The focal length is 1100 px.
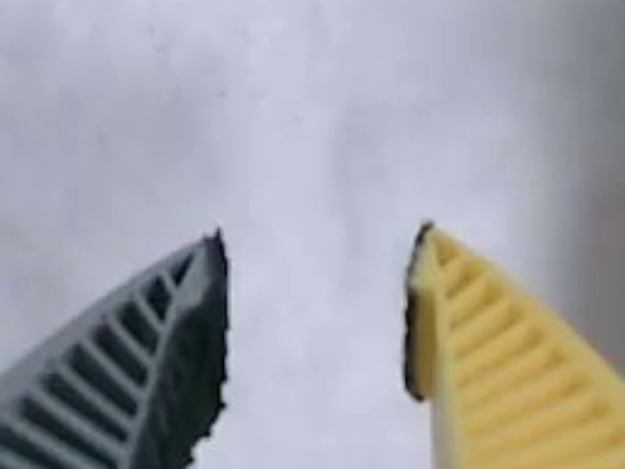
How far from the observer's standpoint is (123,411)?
10.3 centimetres

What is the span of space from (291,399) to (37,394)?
7.7 cm

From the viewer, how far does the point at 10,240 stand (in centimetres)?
17.3

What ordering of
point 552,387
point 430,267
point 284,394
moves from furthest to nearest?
point 284,394 → point 430,267 → point 552,387

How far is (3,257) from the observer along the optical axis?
0.17m

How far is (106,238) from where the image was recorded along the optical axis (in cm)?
17.3

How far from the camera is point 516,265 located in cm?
17.6

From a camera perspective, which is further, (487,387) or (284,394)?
(284,394)

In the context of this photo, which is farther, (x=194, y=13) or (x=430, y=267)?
(x=194, y=13)

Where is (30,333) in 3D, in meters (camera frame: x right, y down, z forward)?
(-0.043, 0.015, 0.172)

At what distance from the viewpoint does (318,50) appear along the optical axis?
0.18 meters

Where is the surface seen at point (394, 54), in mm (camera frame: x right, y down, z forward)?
(13, -29, 177)

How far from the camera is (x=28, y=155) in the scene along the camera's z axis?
174 millimetres

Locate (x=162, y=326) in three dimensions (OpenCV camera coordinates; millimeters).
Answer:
(-15, 9, 112)

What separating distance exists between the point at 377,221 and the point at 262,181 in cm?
1.9

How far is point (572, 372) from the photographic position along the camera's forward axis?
4.24 inches

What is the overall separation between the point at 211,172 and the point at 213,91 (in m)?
0.01

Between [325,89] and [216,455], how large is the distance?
0.193ft

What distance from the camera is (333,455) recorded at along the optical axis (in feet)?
0.56

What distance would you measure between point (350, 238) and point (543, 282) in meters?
0.03

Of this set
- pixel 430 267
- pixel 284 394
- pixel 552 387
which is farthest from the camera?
pixel 284 394

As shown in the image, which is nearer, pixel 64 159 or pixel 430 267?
pixel 430 267
